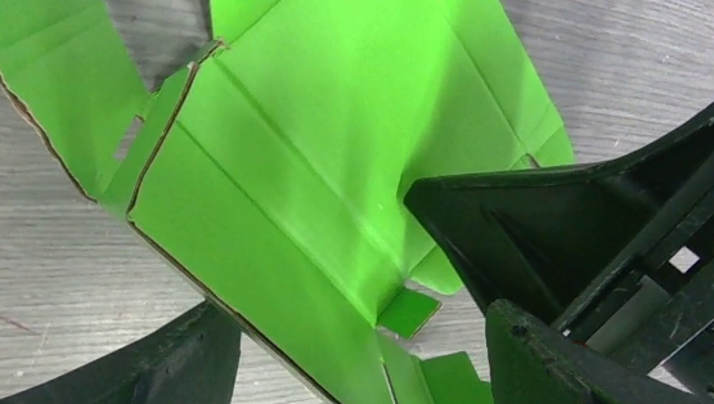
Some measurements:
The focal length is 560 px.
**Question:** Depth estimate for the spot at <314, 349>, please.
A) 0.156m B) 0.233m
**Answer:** A) 0.156m

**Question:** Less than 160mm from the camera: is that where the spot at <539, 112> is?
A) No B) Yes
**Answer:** A) No

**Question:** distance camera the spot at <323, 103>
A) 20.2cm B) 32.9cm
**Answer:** A) 20.2cm

